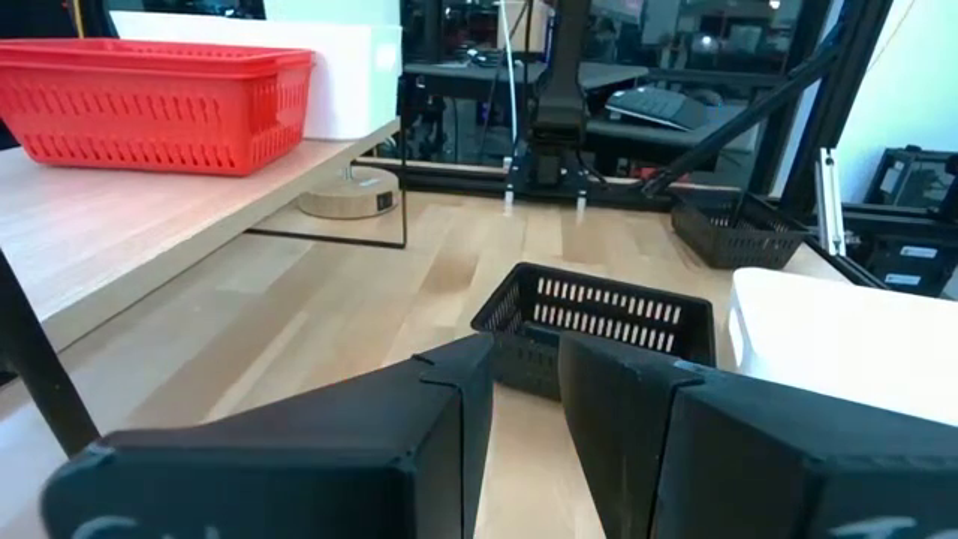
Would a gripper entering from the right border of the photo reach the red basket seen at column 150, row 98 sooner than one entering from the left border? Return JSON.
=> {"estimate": "no"}
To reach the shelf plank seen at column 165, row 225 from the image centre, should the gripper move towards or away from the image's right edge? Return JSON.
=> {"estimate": "away from"}
